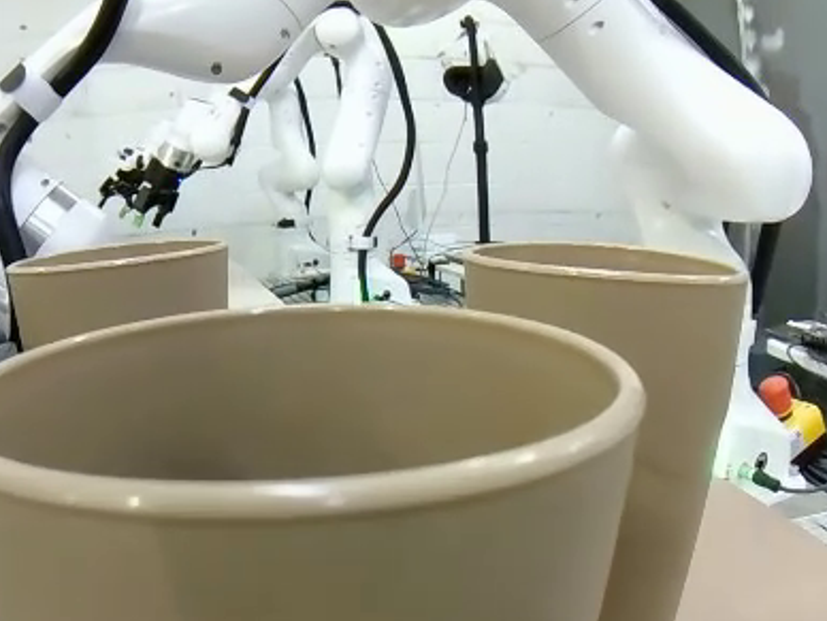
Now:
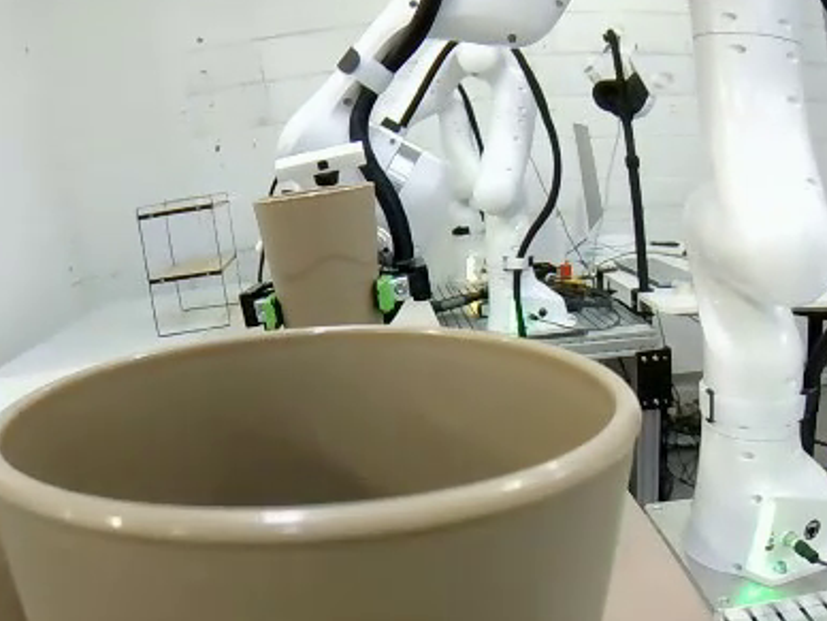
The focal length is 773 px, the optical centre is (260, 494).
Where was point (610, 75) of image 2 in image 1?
[464, 62]
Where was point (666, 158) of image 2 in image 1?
[489, 163]
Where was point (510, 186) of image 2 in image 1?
[361, 163]
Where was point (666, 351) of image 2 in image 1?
hidden
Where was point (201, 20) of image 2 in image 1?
[27, 6]
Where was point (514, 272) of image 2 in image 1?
[360, 251]
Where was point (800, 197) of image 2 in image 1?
[770, 113]
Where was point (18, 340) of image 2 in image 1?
out of view
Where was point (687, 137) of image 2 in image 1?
[511, 143]
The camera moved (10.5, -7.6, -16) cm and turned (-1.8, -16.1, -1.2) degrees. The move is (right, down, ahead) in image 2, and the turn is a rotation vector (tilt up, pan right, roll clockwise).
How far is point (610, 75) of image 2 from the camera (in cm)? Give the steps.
Same point in image 1: (464, 62)
Lens distortion: too large to triangulate
Estimated depth ≈ 166.7 cm
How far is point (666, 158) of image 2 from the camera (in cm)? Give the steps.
Same point in image 1: (489, 163)
Lens distortion: too large to triangulate
Estimated depth ≈ 290.3 cm
